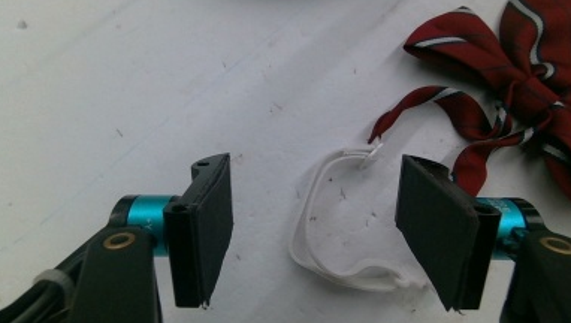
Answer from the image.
Of the point at 435,250 and the point at 301,241, the lower depth value goes to the point at 435,250.
In this image, the depth of the point at 239,100 is roughly 172 mm.
Comparing the point at 166,50 with the point at 447,154, the nearer to the camera is the point at 447,154.
In this photo, of the point at 198,296 and the point at 322,263, the one closer to the camera is the point at 198,296.
Between the point at 435,250 and the point at 166,50, the distance is 171 mm.
